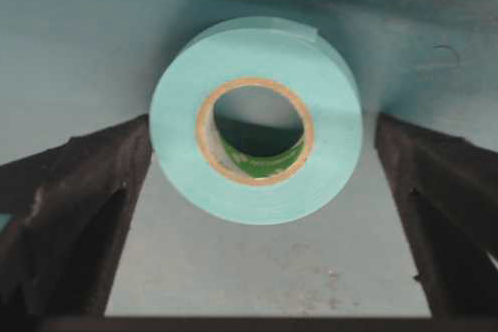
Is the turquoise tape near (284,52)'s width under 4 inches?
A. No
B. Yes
B
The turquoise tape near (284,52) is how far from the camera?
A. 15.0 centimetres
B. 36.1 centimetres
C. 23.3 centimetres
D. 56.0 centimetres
A
